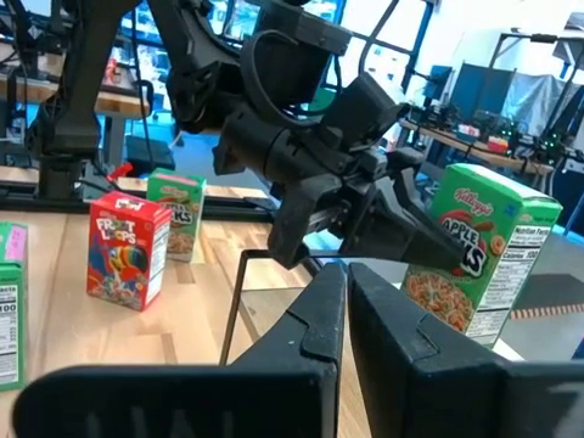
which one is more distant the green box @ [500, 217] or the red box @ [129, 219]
the red box
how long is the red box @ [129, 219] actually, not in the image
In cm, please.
12.7 centimeters
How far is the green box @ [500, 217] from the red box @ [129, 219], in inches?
14.1 inches
